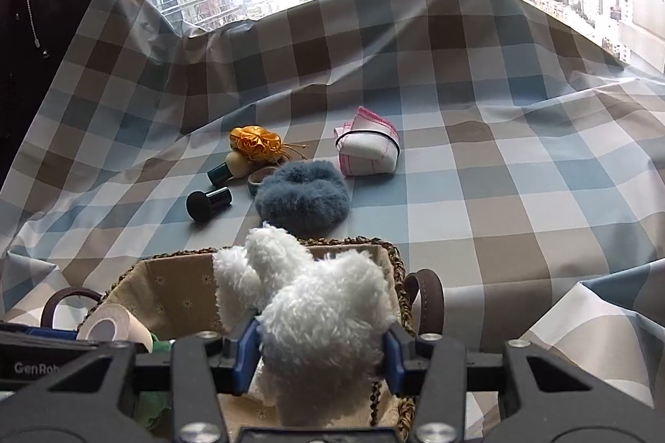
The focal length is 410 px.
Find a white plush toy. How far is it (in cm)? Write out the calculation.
Location: (326, 316)
Opposite edges: (261, 338), (387, 287)
Size in pixels = sqrt((387 - 261)**2 + (338 - 287)**2) = 136 px
Real size ~ 4.0 cm
Distance from the camera = focal length * real size / size in pixels = 410 * 4.0 / 136 = 12.1 cm
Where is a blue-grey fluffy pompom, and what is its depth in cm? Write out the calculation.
Location: (305, 197)
Opposite edges: (255, 200), (348, 197)
Size in pixels = sqrt((348 - 255)**2 + (200 - 197)**2) = 93 px
Real size ~ 9.9 cm
Distance from the camera = focal length * real size / size in pixels = 410 * 9.9 / 93 = 43.6 cm
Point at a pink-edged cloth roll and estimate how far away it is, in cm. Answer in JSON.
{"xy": [368, 141], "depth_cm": 47.2}
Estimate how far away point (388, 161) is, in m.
0.471
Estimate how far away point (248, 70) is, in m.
0.719
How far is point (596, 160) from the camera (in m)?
0.414
